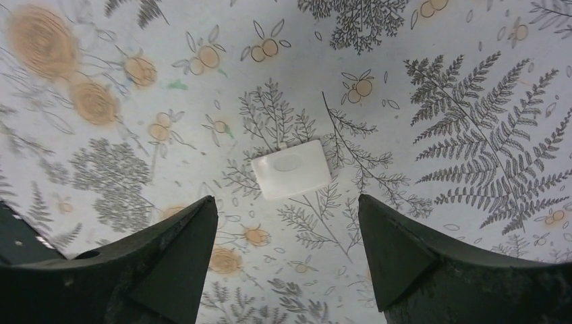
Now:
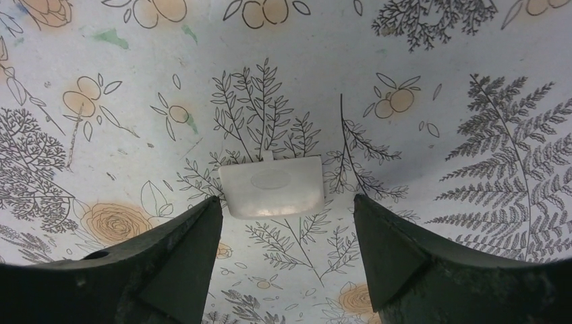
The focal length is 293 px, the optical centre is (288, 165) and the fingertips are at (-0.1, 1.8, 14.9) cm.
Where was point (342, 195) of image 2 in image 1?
[343, 169]
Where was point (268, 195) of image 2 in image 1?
[287, 177]
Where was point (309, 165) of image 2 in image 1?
[313, 147]
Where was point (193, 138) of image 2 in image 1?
[231, 142]
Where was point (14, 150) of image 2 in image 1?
[117, 174]
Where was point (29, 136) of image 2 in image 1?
[127, 161]
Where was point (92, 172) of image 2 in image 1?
[166, 182]
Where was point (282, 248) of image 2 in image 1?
[309, 226]
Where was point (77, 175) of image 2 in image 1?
[156, 187]
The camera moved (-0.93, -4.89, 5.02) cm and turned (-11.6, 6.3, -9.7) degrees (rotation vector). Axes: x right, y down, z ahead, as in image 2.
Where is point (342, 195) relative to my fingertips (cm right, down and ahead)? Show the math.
In image 1: (343, 169)
Lens distortion: small
Corrected for the turn = (343, 169) rotated by (11.6, -6.3, 9.7) degrees = (314, 116)
Disparity in y = 116 − 195 = -79 px
Pixels from centre = 116 − 165 = -49 px
Depth = (focal length × move down − pixels from centre × move ahead) ÷ disparity = (293 × (-4.89) − (-49) × 5.02) ÷ (-79) = (-1432.77 − (-245.98)) ÷ (-79) = -1186.79 ÷ (-79) = 15.0 cm
Right of the camera = (x − centre x) × depth ÷ focal length = (342 − 288) × 15.0 ÷ 293 = 2.8 cm
Down from the camera = (y − centre y) × depth ÷ focal length = (195 − 165) × 15.0 ÷ 293 = 1.5 cm
From the fingertips = (right, down, depth) − fingertips = (2.8, 1.5, 15.0) − (-0.1, 1.8, 14.9) = (2.9, -0.3, 0.1) cm
Is that point where the fingertips would close? maybe
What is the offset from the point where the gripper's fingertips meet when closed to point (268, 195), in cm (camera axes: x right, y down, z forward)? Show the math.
In image 1: (287, 177)
Lens distortion: small
Corrected for the turn = (287, 177) rotated by (11.6, -6.3, 9.7) degrees = (258, 114)
Disparity in y = 114 − 195 = -81 px
Pixels from centre = 114 − 165 = -51 px
Depth = (focal length × move down − pixels from centre × move ahead) ÷ disparity = (293 × (-4.89) − (-51) × 5.02) ÷ (-81) = (-1432.77 − (-256.02)) ÷ (-81) = -1176.75 ÷ (-81) = 14.5 cm
Right of the camera = (x − centre x) × depth ÷ focal length = (268 − 288) × 14.5 ÷ 293 = -1.0 cm
Down from the camera = (y − centre y) × depth ÷ focal length = (195 − 165) × 14.5 ÷ 293 = 1.5 cm
From the fingertips = (right, down, depth) − fingertips = (-1.0, 1.5, 14.5) − (-0.1, 1.8, 14.9) = (-0.9, -0.3, -0.4) cm
Is that point where the fingertips would close? yes
